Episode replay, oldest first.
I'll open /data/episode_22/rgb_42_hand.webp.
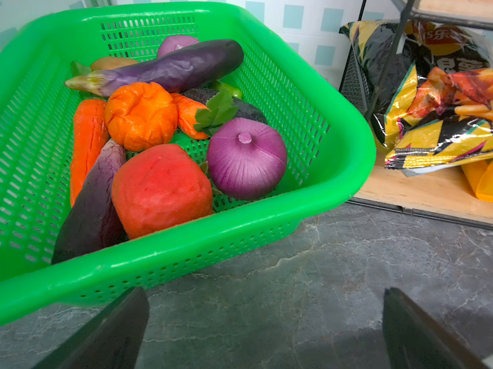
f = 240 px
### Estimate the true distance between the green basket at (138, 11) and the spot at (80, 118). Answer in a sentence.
The distance is about 6.4 inches.

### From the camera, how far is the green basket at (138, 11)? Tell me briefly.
Somewhere near 12.2 inches.

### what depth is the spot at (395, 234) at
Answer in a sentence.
It's about 8.6 inches away.

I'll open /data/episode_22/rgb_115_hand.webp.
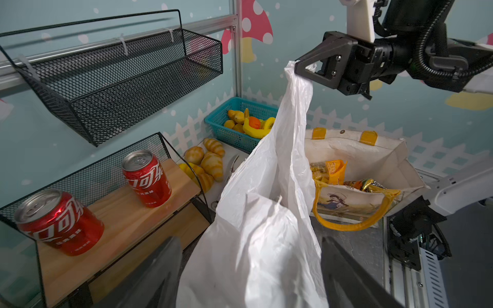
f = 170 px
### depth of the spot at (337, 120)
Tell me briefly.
Somewhere near 29.5 inches.

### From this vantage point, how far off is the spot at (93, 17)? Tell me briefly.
14.5 inches.

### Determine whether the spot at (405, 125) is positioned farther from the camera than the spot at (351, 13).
Yes.

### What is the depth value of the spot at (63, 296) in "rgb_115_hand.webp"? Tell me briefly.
Roughly 11.0 inches.

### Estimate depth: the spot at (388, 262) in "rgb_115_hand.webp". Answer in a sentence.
The depth is 18.3 inches.

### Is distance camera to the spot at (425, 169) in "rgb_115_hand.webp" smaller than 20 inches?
No.

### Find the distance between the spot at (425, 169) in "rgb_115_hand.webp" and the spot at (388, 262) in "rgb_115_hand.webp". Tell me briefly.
17.2 inches

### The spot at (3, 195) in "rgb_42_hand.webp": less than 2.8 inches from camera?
No.

